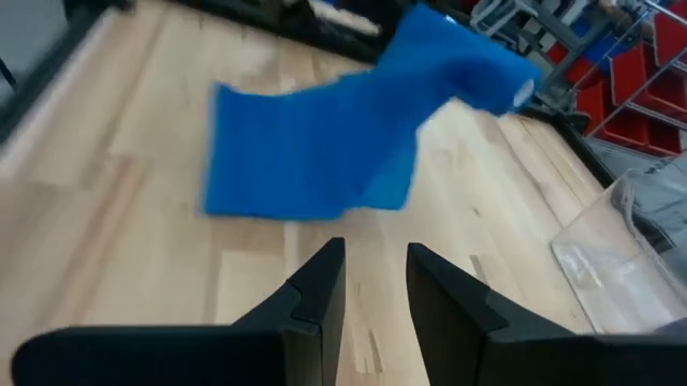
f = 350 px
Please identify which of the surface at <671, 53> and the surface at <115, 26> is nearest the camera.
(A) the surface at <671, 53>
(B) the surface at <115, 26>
B
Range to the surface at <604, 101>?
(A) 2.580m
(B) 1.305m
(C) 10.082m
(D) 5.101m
A
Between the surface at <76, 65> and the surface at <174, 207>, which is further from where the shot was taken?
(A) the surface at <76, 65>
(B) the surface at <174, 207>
A
